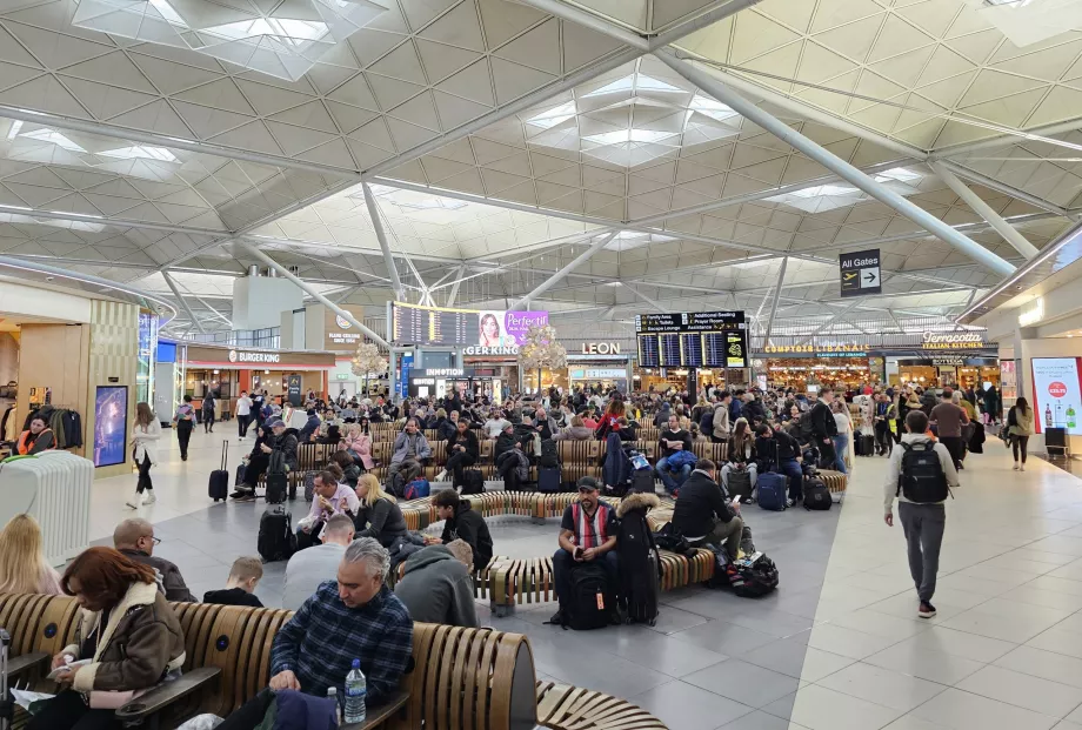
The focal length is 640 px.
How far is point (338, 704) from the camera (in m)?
2.511
